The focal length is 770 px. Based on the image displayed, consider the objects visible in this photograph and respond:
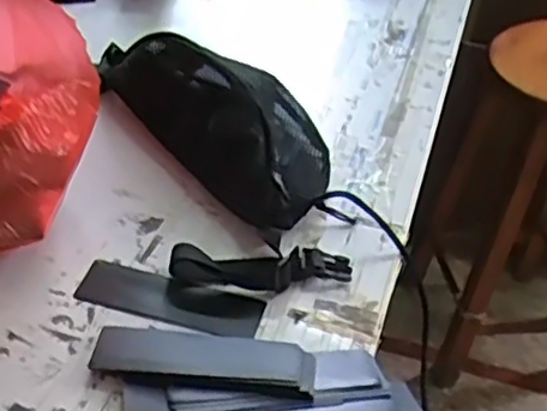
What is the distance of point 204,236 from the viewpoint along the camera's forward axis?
2.206 feet

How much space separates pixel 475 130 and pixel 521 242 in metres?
0.578

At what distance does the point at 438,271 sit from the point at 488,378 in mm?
258

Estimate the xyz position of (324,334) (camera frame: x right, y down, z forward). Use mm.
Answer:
(39, 100, 594)

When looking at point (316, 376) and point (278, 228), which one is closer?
point (316, 376)

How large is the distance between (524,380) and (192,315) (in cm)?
114.2

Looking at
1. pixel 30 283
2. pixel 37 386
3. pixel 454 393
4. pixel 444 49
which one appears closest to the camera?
pixel 37 386

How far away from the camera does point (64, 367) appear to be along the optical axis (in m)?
0.552

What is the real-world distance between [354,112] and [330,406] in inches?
15.23

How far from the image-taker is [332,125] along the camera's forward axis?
31.45 inches

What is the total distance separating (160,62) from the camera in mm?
757

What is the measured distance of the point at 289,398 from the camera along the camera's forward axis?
20.80 inches

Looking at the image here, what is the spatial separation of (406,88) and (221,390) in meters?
0.461

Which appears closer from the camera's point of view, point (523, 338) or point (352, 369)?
point (352, 369)

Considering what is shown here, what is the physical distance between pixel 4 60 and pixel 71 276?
11.12 inches

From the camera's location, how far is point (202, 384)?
53.7 cm

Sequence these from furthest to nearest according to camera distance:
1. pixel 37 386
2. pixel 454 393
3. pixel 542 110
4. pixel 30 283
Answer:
1. pixel 454 393
2. pixel 542 110
3. pixel 30 283
4. pixel 37 386

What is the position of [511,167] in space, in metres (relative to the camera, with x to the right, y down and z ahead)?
(0.403, -0.065, 1.350)

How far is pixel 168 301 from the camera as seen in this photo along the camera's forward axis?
0.608 m

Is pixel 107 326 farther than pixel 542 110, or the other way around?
pixel 542 110

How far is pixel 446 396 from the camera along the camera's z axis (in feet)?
4.926

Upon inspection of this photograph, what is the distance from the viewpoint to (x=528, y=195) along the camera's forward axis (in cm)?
144.0

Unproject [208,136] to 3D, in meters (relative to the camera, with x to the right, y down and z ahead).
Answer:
(-0.062, -0.066, 0.731)
